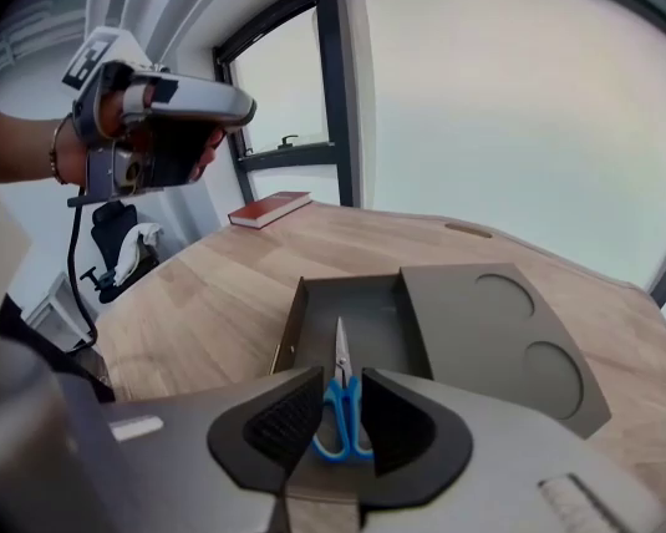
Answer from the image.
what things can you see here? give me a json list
["scissors", "gray box", "wooden table", "book", "office chair", "white cloth", "window", "person's arm", "handheld device", "gripper"]
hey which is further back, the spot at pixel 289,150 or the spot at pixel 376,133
the spot at pixel 289,150
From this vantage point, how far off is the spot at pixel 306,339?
22.5cm
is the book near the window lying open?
no, the book near the window is closed.
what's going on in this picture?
a gripper is lined up with a pair of scissors at an open gray box on a wooden table, while someone's hand holds another device off to the left.
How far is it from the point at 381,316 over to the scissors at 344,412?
12.7cm
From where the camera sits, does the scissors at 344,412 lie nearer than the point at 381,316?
yes
